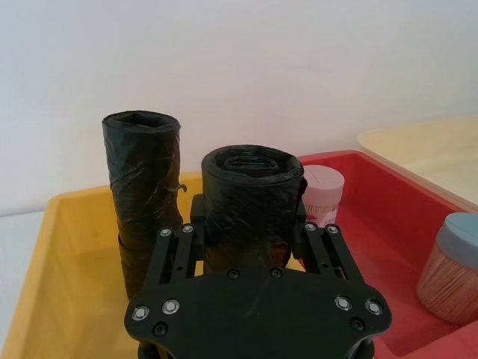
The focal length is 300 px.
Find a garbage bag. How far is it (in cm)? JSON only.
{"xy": [255, 185], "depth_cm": 14.1}
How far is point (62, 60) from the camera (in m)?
0.317
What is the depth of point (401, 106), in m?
0.552
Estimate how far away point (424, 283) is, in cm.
27.1
